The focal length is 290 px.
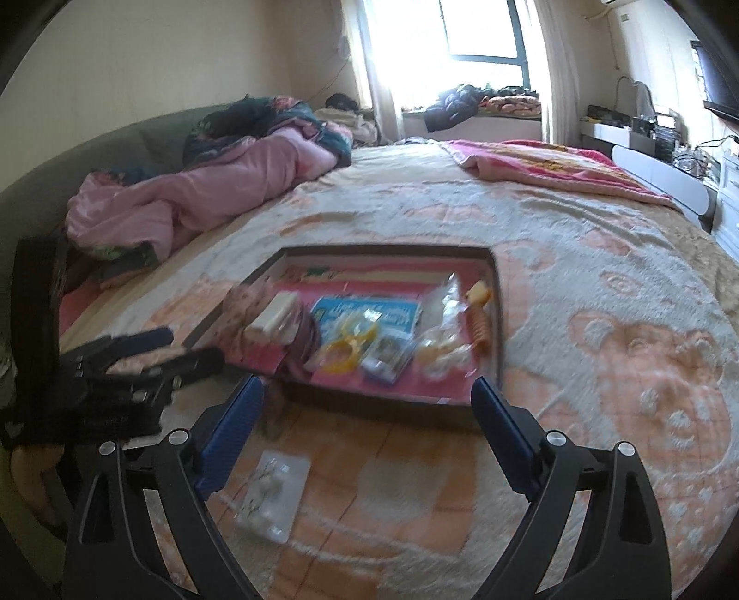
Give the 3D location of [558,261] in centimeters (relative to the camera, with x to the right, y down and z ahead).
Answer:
(27.5, -6.0, 33.6)

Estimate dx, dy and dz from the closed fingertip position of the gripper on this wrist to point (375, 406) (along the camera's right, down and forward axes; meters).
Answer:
(0.005, 0.035, 0.058)

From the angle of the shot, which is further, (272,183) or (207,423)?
(272,183)

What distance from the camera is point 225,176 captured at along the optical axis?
0.705 meters

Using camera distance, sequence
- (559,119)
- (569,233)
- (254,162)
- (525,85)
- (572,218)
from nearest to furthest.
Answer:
(569,233) < (572,218) < (254,162) < (559,119) < (525,85)

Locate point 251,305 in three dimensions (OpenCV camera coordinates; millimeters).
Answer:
(-125, 3, 290)

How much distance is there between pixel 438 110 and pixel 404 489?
2.910m

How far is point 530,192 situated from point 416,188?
291 millimetres

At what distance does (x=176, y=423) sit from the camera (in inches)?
8.33

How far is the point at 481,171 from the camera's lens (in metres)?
0.653

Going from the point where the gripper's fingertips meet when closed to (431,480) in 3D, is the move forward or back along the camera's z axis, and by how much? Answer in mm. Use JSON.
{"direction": "forward", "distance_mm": 23}

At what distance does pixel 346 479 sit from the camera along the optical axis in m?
0.164

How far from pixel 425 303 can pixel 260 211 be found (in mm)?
645

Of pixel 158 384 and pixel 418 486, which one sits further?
pixel 418 486

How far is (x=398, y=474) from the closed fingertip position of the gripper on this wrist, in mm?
85

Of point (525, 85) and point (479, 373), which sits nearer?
point (479, 373)

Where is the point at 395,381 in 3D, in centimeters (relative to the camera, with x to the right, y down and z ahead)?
(2.4, 6.5, 22.9)

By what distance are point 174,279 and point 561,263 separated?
0.708m

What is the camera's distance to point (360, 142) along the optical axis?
79.69 inches

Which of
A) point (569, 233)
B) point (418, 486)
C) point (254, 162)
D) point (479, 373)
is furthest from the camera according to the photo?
point (254, 162)

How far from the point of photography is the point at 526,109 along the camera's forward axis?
1.903m

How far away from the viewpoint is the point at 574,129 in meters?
1.760

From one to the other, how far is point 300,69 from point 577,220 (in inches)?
119.91

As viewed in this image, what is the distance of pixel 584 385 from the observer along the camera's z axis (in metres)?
0.181

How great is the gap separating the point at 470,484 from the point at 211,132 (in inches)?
56.10

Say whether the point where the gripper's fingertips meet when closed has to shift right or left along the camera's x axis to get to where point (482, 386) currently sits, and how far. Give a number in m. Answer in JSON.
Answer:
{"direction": "right", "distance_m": 0.043}

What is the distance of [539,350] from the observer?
0.741ft
